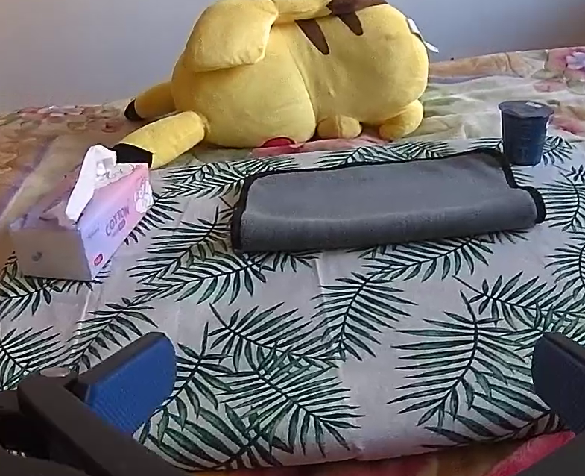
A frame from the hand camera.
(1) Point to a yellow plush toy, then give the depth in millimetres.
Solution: column 301, row 73, 754 mm
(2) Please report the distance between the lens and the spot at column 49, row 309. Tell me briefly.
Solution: Estimated at 442 mm.
